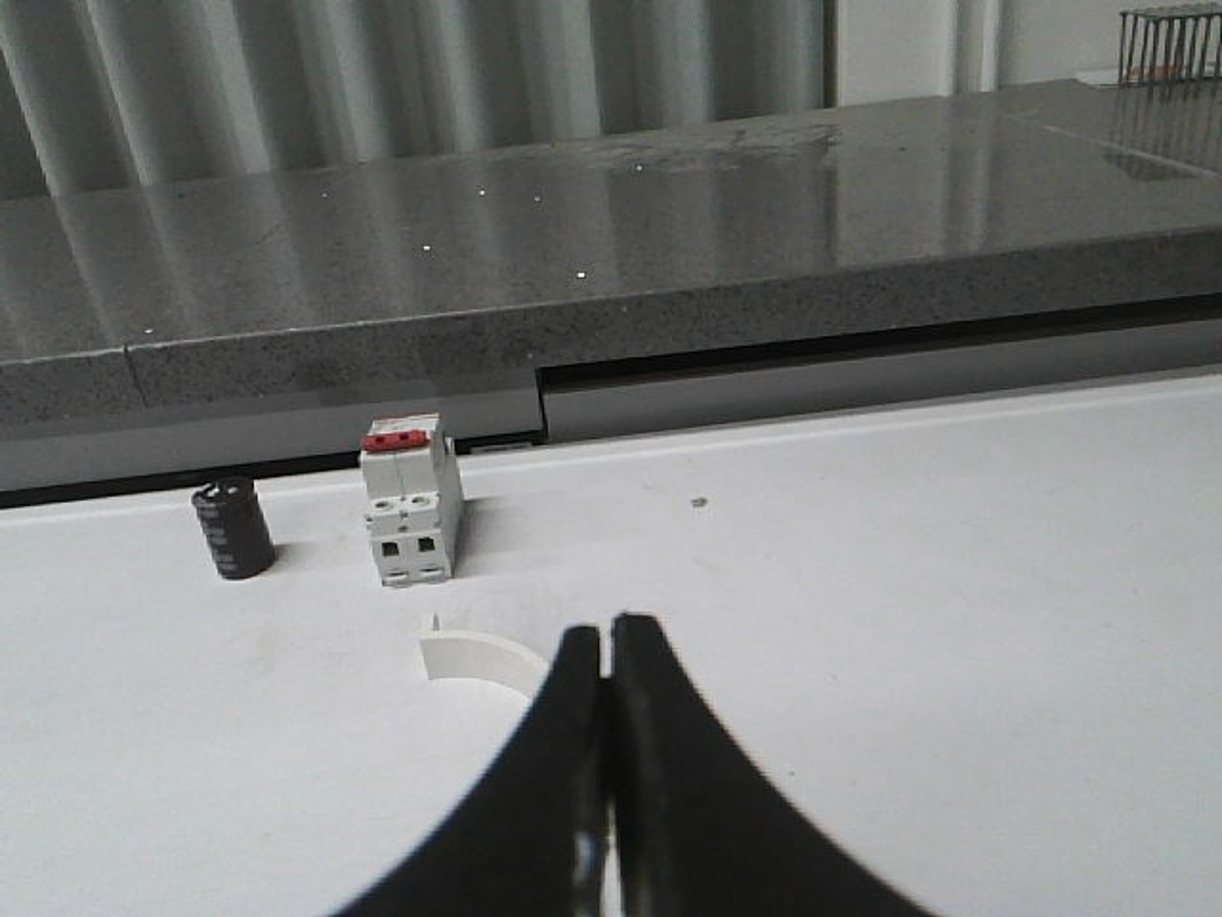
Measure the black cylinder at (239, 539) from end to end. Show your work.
Real size ≈ 5.3 cm
Opposite edges: (218, 480), (253, 575)
Apparent size = √((253 - 218)² + (575 - 480)²) = 101 px
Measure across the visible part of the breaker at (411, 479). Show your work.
Real size ≈ 8.2 cm
Opposite edges: (407, 417), (419, 581)
Apparent size = √((419 - 407)² + (581 - 417)²) = 164 px
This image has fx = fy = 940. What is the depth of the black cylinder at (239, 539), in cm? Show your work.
Distance = focal length × real size / apparent size = 940 × 5.3 / 101 = 49.3 cm
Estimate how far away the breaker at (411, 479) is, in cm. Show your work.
Distance = focal length × real size / apparent size = 940 × 8.2 / 164 = 47.0 cm
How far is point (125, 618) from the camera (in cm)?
47.4
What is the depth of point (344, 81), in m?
1.15
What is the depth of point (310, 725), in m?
0.39
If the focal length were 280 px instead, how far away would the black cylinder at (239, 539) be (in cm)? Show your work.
Distance = focal length × real size / apparent size = 280 × 5.3 / 101 = 14.7 cm
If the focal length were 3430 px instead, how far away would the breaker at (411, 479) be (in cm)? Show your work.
Distance = focal length × real size / apparent size = 3430 × 8.2 / 164 = 171.5 cm
